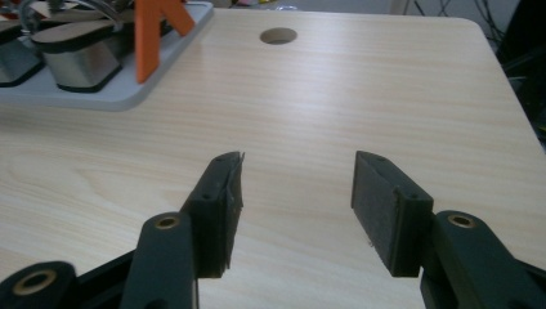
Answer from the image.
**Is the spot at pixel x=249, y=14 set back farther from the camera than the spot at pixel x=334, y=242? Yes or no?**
yes

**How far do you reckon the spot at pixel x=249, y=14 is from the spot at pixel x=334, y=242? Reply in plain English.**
Best guess: 37.3 centimetres.

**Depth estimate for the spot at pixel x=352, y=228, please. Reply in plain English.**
The depth is 18.0 centimetres.

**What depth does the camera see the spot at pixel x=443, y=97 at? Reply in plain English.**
Depth: 25.9 centimetres.

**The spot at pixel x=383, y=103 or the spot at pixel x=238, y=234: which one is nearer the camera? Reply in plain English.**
It looks like the spot at pixel x=238, y=234 is nearer.

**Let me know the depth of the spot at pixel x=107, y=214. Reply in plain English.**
That's 20.0 centimetres.

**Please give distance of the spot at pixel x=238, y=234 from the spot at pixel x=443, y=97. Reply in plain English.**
It's about 22.3 centimetres.

